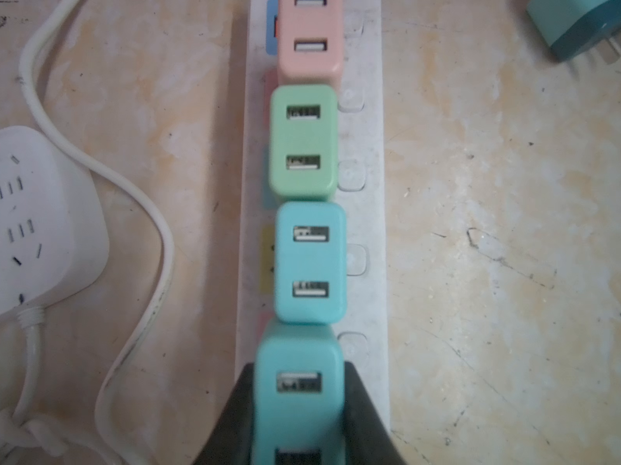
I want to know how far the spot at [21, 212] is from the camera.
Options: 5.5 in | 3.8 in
5.5 in
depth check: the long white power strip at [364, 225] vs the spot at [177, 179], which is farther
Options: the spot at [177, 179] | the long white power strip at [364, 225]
the spot at [177, 179]
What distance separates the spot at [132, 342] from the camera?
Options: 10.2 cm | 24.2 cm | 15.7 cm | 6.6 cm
15.7 cm
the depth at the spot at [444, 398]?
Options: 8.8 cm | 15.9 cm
15.9 cm
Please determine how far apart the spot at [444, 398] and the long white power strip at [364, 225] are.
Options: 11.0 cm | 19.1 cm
11.0 cm
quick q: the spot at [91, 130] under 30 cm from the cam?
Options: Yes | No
Yes
